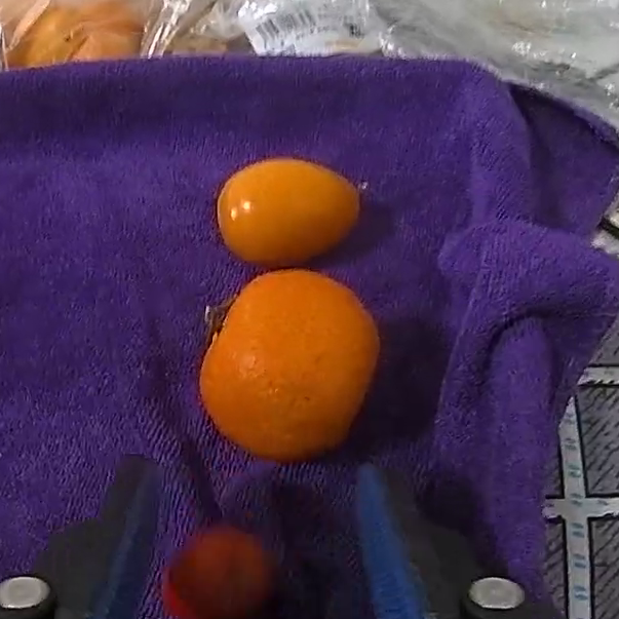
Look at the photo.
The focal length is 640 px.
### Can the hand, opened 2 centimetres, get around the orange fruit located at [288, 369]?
no

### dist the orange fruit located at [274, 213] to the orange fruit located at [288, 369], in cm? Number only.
6.2

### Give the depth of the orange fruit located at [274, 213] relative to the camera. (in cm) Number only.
17.5

